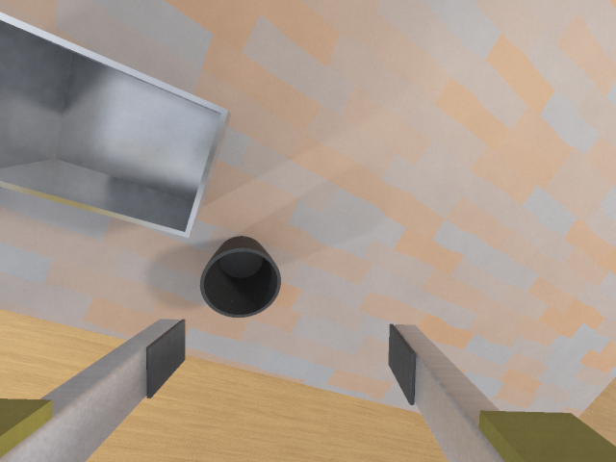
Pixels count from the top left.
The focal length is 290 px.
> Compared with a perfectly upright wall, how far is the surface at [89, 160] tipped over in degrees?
90
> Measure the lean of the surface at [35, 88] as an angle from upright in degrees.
0
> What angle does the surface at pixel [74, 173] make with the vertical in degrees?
0
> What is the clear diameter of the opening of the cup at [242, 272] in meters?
0.08
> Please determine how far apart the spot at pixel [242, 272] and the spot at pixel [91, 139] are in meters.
0.22
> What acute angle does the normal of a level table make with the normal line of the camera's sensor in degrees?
24
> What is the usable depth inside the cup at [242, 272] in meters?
0.07
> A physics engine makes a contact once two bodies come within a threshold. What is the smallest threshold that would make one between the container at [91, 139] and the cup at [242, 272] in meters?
0.04
